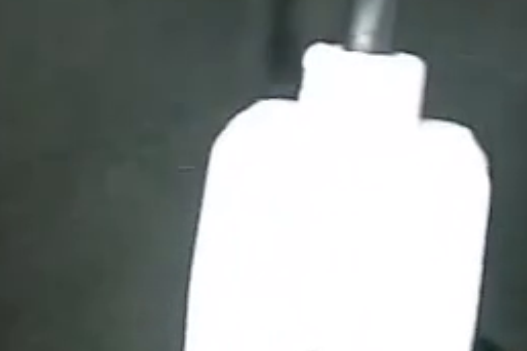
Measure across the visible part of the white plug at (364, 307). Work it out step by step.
Actual span ≈ 3.7 cm
Edges: (192, 286), (475, 321)
Span in the image = √((475 - 192)² + (321 - 286)²) = 285 px
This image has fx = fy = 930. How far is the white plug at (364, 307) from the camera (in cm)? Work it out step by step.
Distance from the camera = focal length × actual span / span in the image = 930 × 3.7 / 285 = 12.1 cm
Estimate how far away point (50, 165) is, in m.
0.204
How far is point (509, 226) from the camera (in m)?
0.208
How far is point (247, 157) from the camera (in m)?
0.121
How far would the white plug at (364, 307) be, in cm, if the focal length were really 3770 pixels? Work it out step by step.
Distance from the camera = focal length × actual span / span in the image = 3770 × 3.7 / 285 = 48.9 cm
